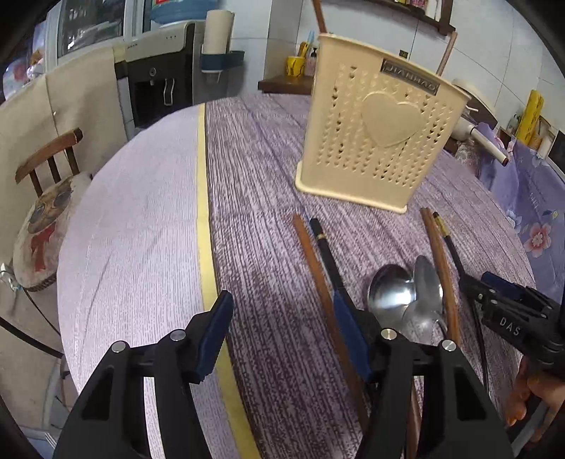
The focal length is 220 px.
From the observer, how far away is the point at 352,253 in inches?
6.92

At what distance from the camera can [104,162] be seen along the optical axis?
602mm

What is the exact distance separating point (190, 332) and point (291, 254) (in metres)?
0.105

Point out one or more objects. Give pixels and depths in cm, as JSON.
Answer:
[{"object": "spoons", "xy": [405, 296], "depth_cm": 13.0}, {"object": "holder", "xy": [374, 141], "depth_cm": 16.4}]

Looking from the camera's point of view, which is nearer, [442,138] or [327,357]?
[327,357]

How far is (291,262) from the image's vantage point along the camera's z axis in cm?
16.3

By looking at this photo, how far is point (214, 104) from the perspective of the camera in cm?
38.5

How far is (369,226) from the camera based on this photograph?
0.200 m

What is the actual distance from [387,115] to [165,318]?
0.225 m

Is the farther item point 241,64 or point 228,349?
point 241,64

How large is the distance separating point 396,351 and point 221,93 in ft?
3.113

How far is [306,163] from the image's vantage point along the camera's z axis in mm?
198

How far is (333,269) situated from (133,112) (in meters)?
0.954

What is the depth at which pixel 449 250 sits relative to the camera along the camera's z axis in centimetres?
19.5

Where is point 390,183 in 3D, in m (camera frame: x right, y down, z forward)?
(0.108, -0.055, 0.196)

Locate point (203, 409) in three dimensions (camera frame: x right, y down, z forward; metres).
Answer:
(-0.046, 0.099, 0.089)

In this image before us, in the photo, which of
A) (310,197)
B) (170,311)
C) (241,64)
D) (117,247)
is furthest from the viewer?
(241,64)

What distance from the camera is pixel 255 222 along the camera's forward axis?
18.4 centimetres
